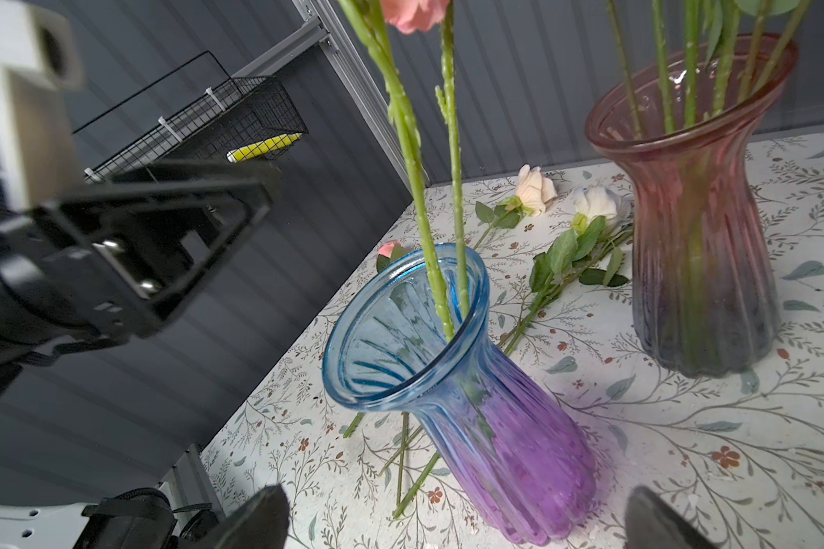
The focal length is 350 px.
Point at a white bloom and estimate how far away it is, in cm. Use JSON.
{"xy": [534, 188], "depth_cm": 55.6}
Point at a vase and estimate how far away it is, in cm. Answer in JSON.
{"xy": [510, 443], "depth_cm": 21.6}
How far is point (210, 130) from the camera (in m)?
0.610
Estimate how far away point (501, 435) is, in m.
0.212
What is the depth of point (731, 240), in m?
0.221
